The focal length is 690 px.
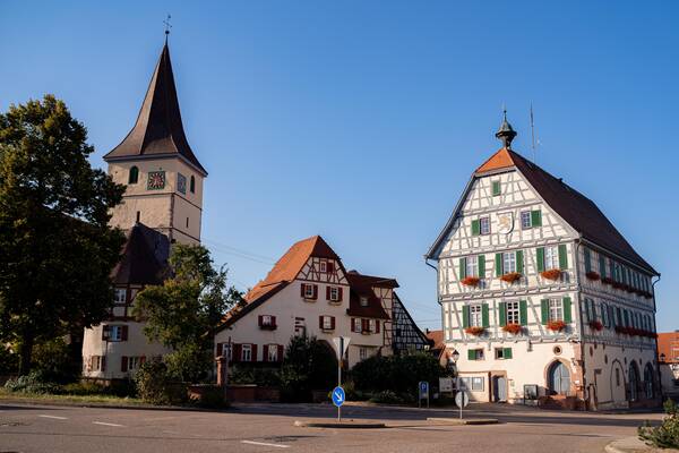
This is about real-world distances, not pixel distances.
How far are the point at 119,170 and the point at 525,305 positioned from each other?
138 ft

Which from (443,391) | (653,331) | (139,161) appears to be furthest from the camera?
(139,161)

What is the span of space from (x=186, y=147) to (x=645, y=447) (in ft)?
195

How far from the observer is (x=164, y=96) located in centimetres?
6788

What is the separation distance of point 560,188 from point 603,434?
30.5 metres

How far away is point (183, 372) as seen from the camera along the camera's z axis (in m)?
38.4

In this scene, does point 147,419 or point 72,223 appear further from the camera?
point 72,223

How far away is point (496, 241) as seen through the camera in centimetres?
4019

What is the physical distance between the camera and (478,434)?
55.4 feet

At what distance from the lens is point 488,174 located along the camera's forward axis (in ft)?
135

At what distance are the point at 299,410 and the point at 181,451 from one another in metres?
16.5

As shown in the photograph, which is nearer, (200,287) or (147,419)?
(147,419)

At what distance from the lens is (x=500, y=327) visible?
3903 cm

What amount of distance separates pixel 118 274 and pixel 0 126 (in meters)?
17.8

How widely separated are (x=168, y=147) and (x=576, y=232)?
133 ft

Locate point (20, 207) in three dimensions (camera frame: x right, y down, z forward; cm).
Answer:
(-1434, -84, 3108)

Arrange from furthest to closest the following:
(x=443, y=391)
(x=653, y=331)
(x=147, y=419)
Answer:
(x=653, y=331) > (x=443, y=391) > (x=147, y=419)

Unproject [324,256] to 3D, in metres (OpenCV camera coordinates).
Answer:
(-1.08, 2.12, 48.84)

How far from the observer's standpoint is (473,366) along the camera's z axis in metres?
40.0

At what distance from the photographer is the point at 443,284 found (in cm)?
4253

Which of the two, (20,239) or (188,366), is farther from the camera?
(188,366)

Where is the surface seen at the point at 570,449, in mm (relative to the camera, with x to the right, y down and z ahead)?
(4533, 4356, 13523)

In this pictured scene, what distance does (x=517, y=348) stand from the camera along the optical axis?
37.9m
